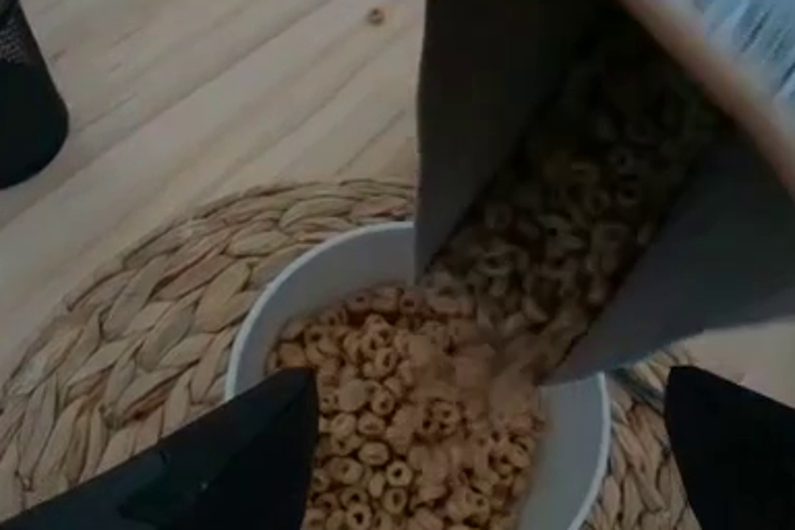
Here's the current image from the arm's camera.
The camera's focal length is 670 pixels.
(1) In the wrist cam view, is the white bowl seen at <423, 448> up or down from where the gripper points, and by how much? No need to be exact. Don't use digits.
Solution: Down: ten centimetres
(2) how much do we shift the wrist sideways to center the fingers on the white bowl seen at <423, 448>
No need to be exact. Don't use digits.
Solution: Left: two centimetres
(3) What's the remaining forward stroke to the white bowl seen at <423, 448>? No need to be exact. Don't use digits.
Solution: Fourteen centimetres
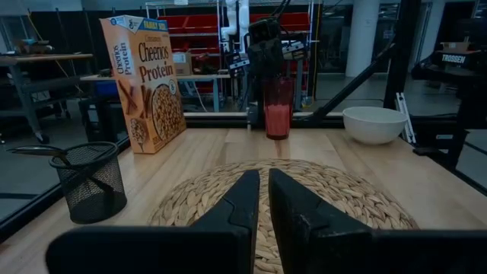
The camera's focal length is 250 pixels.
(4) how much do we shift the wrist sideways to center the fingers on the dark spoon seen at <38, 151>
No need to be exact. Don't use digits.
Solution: Left: twenty-seven centimetres
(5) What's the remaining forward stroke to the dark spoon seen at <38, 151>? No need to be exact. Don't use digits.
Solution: Eighteen centimetres
